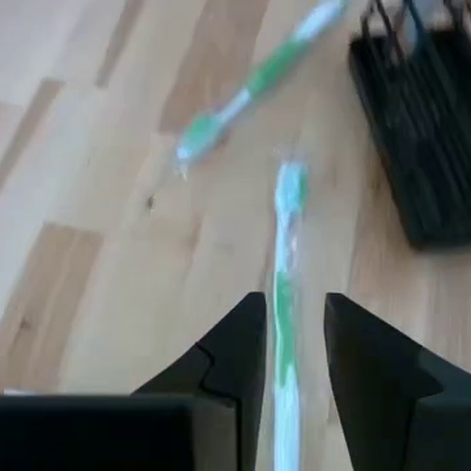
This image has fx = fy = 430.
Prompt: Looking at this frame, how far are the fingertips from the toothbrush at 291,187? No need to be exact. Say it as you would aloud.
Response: Sixteen centimetres

